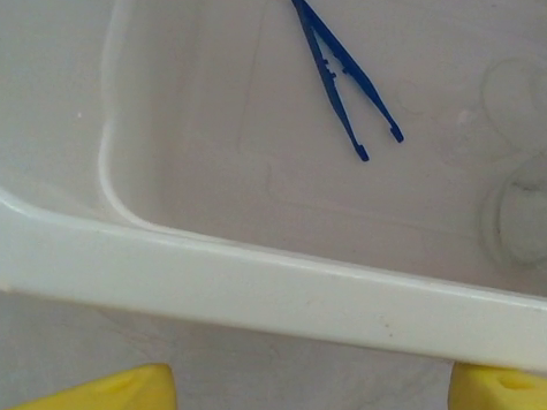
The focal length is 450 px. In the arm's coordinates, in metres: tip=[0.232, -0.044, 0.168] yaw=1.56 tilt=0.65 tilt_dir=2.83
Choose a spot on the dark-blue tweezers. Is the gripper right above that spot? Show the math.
Dark-blue tweezers: at (348, 68)
Spot straight below the gripper: (245, 327)
Error right in the picture ≈ 0.055 m
Error up in the picture ≈ 0.147 m
Picture right, in the arm's axes = (cos(yaw), sin(yaw)) = (cos(1.56), sin(1.56)) = (0.011, 1.000)
Picture up, in the arm's axes = (-sin(yaw), cos(yaw)) = (-1.000, 0.011)
Move = error right × picture right + error up × picture up = 0.055 × (0.011, 1.000) + 0.147 × (-1.000, 0.011) = (-0.146, 0.057) m
New position = tip + move = (0.232, -0.044) + (-0.146, 0.057) = (0.086, 0.013) m
Distance to move = √((-0.146)² + 0.057²) = 0.157 m
Lined up (within 0.02 m)? 0.157 ≥ 0.02, so no
